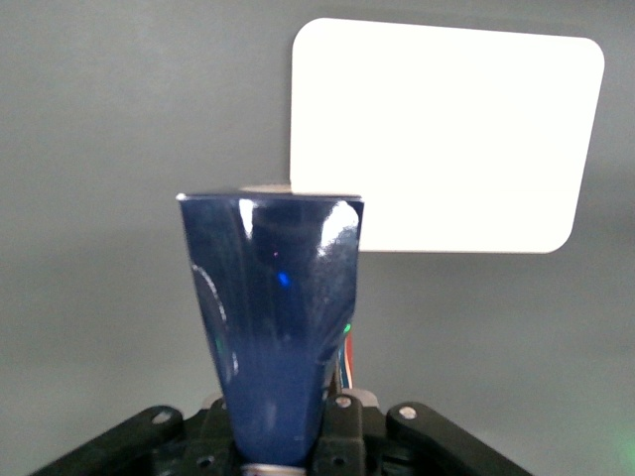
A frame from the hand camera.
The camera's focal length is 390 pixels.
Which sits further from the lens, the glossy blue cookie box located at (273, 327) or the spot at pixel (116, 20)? The spot at pixel (116, 20).
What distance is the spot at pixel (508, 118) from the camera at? 16.9 inches.
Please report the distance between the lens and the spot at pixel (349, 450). 3.5 inches.
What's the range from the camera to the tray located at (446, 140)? 17.2 inches.
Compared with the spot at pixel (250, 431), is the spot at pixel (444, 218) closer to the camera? No.
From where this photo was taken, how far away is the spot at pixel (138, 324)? 17.4 inches.
